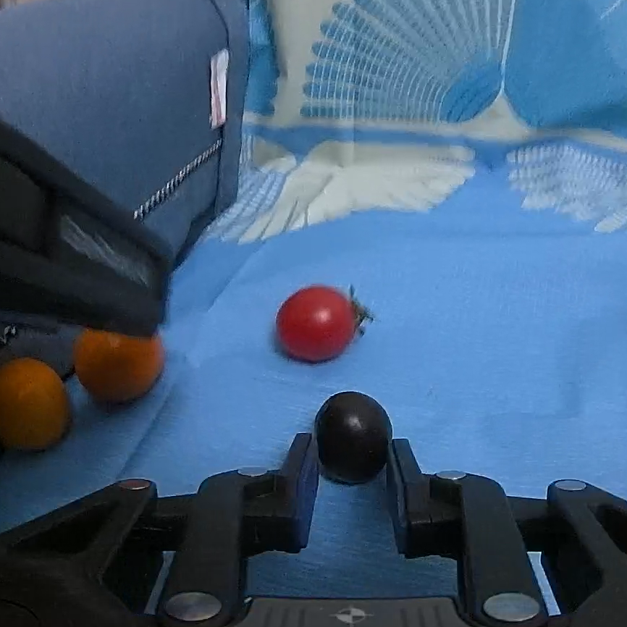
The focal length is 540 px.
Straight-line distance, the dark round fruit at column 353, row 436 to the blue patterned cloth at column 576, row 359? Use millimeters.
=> 121
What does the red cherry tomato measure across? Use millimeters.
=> 38
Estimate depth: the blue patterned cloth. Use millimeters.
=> 212
